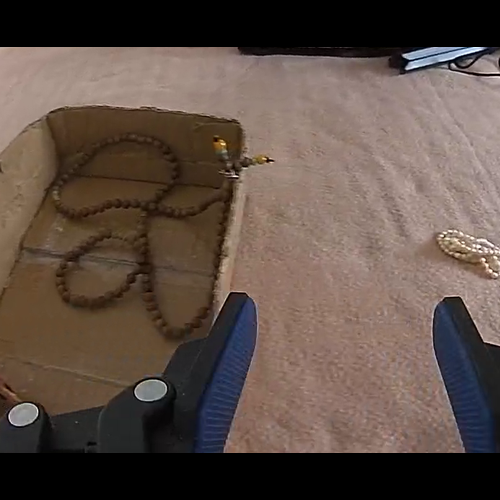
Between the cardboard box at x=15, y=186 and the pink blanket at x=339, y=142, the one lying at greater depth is the pink blanket.
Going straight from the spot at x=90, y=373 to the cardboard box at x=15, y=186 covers 5.7in.
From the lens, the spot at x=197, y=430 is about 3.0in away.
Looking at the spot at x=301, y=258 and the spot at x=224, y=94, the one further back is the spot at x=224, y=94.
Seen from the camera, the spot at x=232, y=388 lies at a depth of 3.9in.
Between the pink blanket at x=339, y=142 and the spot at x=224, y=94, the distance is 5.2in.
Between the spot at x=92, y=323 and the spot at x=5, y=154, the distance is 5.2in.
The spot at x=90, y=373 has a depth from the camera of 9.4in.
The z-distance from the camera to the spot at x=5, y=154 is 10.8in.
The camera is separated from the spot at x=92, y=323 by 10.2in.
